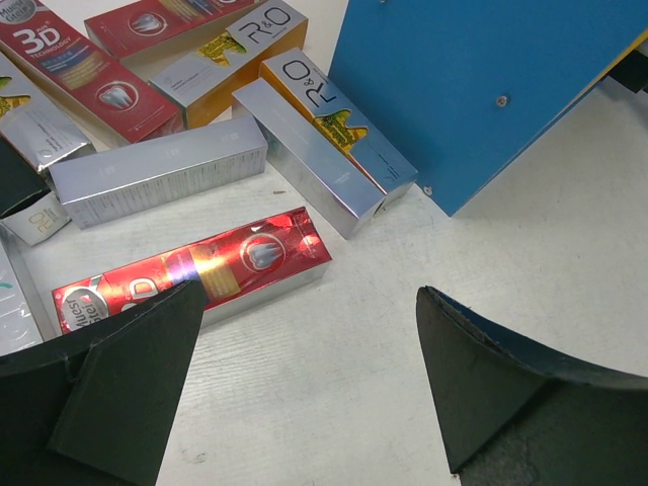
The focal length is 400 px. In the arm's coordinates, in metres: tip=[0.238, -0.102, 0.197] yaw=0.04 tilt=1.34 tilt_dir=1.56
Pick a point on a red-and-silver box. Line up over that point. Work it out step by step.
Red-and-silver box: pixel (147, 34)
Where the gripper would land: (267, 369)
Gap right in the image: about -0.139 m
Gap up in the image: about 0.295 m
Image right, in the arm's axes = (cos(yaw), sin(yaw)) = (cos(0.04), sin(0.04)) = (0.999, 0.040)
Image up, in the arm's axes = (-sin(yaw), cos(yaw)) = (-0.040, 0.999)
Move = gap right * image right + gap up * image up = -0.139 * (0.999, 0.040) + 0.295 * (-0.040, 0.999) = (-0.151, 0.289) m
Target = tip + move = (0.238, -0.102) + (-0.151, 0.289) = (0.087, 0.187) m
Length of the move = sqrt((-0.151)^2 + 0.289^2) = 0.326 m
Lined up before the move (within 0.02 m)? 0.326 >= 0.02, so no
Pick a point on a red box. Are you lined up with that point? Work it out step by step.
Red box: pixel (75, 71)
Where the gripper would land: (267, 369)
Gap right in the image: about -0.189 m
Gap up in the image: about 0.236 m
Image right, in the arm's axes = (cos(yaw), sin(yaw)) = (cos(0.04), sin(0.04)) = (0.999, 0.040)
Image up, in the arm's axes = (-sin(yaw), cos(yaw)) = (-0.040, 0.999)
Move = gap right * image right + gap up * image up = -0.189 * (0.999, 0.040) + 0.236 * (-0.040, 0.999) = (-0.198, 0.228) m
Target = tip + move = (0.238, -0.102) + (-0.198, 0.228) = (0.040, 0.126) m
Length of the move = sqrt((-0.198)^2 + 0.228^2) = 0.302 m
Lined up (within 0.02 m)? 0.302 >= 0.02, so no
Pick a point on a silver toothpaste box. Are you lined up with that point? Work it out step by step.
Silver toothpaste box: pixel (318, 171)
Where the gripper would land: (267, 369)
Gap right in the image: about 0.029 m
Gap up in the image: about 0.162 m
Image right, in the arm's axes = (cos(yaw), sin(yaw)) = (cos(0.04), sin(0.04)) = (0.999, 0.040)
Image up, in the arm's axes = (-sin(yaw), cos(yaw)) = (-0.040, 0.999)
Move = gap right * image right + gap up * image up = 0.029 * (0.999, 0.040) + 0.162 * (-0.040, 0.999) = (0.022, 0.163) m
Target = tip + move = (0.238, -0.102) + (0.022, 0.163) = (0.260, 0.061) m
Length of the move = sqrt(0.022^2 + 0.163^2) = 0.164 m
Lined up (within 0.02 m)? 0.164 >= 0.02, so no
